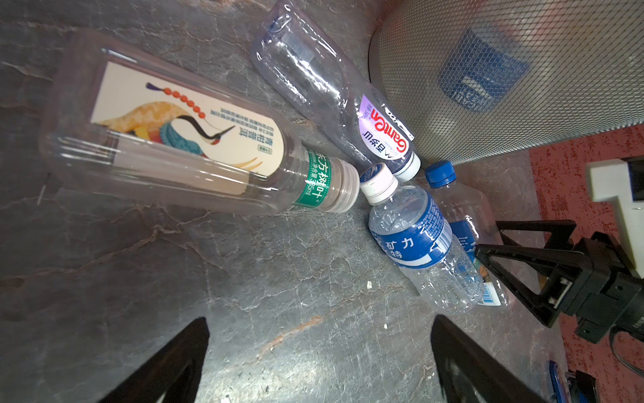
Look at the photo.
If the plastic bottle @ (298, 59) tows the blue-labelled bottle @ (410, 228) behind it, which way is the pair heading in the image, left or right? Answer in JSON.

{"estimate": "left"}

Suppose the plastic bottle @ (298, 59) slid a tiny bit left within the picture. Would its on-screen distance from the blue-labelled bottle @ (410, 228) grow? Answer in JSON.

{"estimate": "yes"}

If a waterline drawn on the image rose steadily from its bottom edge, which of the blue-labelled bottle @ (410, 228) or the plastic bottle @ (298, 59) would it reach last? Answer in JSON.

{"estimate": "the plastic bottle"}

Ranking the objects by how close they appear to the image's bottom edge, closest first, does the blue-labelled bottle @ (410, 228) rank above the plastic bottle @ (298, 59)? Answer in JSON.

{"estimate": "yes"}

